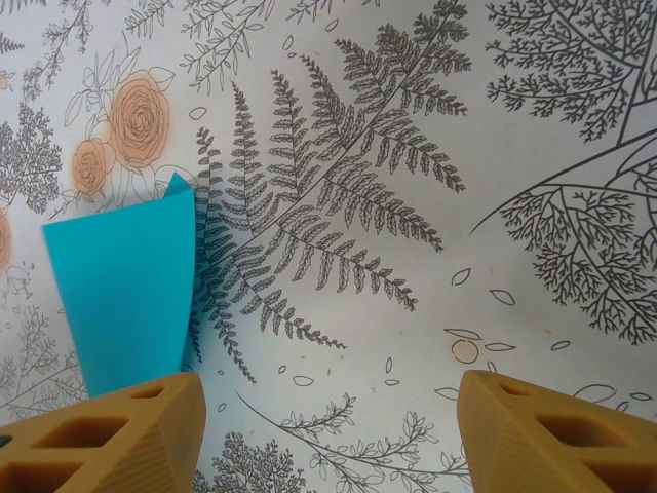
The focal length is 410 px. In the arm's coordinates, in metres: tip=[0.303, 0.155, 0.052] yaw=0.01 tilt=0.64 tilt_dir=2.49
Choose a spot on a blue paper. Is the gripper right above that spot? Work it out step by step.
Blue paper: pixel (121, 262)
Going straight down, the gripper lands at: (393, 345)
Offset right in the picture ≈ -0.113 m
Offset up in the picture ≈ 0.021 m
Picture right, in the arm's axes = (cos(yaw), sin(yaw)) = (cos(0.01), sin(0.01)) = (1.000, 0.010)
Picture up, in the arm's axes = (-sin(yaw), cos(yaw)) = (-0.010, 1.000)
Move = offset right × picture right + offset up × picture up = -0.113 × (1.000, 0.010) + 0.021 × (-0.010, 1.000) = (-0.113, 0.020) m
Target = tip + move = (0.303, 0.155) + (-0.113, 0.020) = (0.190, 0.175) m
Distance to move = √((-0.113)² + 0.020²) = 0.115 m
Lined up (within 0.02 m)? 0.115 ≥ 0.02, so no
